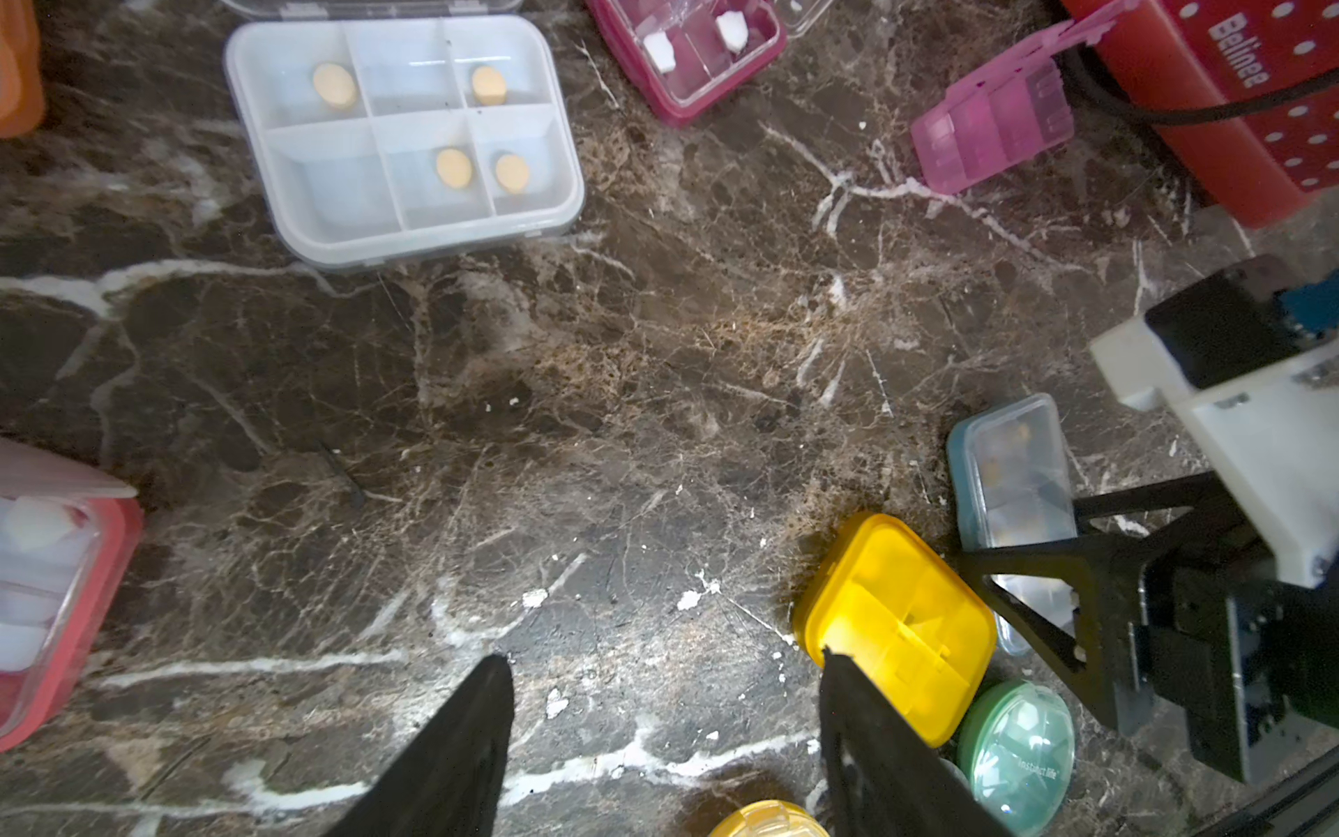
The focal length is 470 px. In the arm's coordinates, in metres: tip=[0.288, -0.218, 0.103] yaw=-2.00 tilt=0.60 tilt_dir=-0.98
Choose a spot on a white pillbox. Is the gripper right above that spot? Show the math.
White pillbox: at (406, 137)
Where the gripper would land: (582, 564)
Gap right in the image ≈ -0.060 m
Gap up in the image ≈ 0.136 m
Image right, in the arm's axes = (cos(yaw), sin(yaw)) = (cos(-2.00), sin(-2.00)) = (-0.416, -0.909)
Image up, in the arm's axes = (-sin(yaw), cos(yaw)) = (0.909, -0.416)
Move = gap right × image right + gap up × image up = -0.060 × (-0.416, -0.909) + 0.136 × (0.909, -0.416) = (0.149, -0.002) m
Target = tip + move = (0.288, -0.218) + (0.149, -0.002) = (0.437, -0.220) m
Length of the move = √(0.149² + (-0.002)²) = 0.149 m
Lined up (within 0.02 m)? 0.149 ≥ 0.02, so no
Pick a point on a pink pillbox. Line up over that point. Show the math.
Pink pillbox: at (992, 123)
Where the gripper would land: (582, 564)
Gap right in the image ≈ 0.189 m
Gap up in the image ≈ 0.187 m
Image right, in the arm's axes = (cos(yaw), sin(yaw)) = (cos(-2.00), sin(-2.00)) = (-0.416, -0.909)
Image up, in the arm's axes = (-sin(yaw), cos(yaw)) = (0.909, -0.416)
Move = gap right × image right + gap up × image up = 0.189 × (-0.416, -0.909) + 0.187 × (0.909, -0.416) = (0.091, -0.250) m
Target = tip + move = (0.288, -0.218) + (0.091, -0.250) = (0.379, -0.468) m
Length of the move = √(0.091² + (-0.250)²) = 0.266 m
Lined up to begin with (within 0.02 m)? 0.266 ≥ 0.02, so no
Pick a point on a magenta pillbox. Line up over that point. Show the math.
Magenta pillbox: at (687, 49)
Where the gripper would land: (582, 564)
Gap right in the image ≈ 0.039 m
Gap up in the image ≈ 0.192 m
Image right, in the arm's axes = (cos(yaw), sin(yaw)) = (cos(-2.00), sin(-2.00)) = (-0.416, -0.909)
Image up, in the arm's axes = (-sin(yaw), cos(yaw)) = (0.909, -0.416)
Move = gap right × image right + gap up × image up = 0.039 × (-0.416, -0.909) + 0.192 × (0.909, -0.416) = (0.158, -0.115) m
Target = tip + move = (0.288, -0.218) + (0.158, -0.115) = (0.446, -0.333) m
Length of the move = √(0.158² + (-0.115)²) = 0.195 m
Lined up to begin with (within 0.02 m)? 0.195 ≥ 0.02, so no
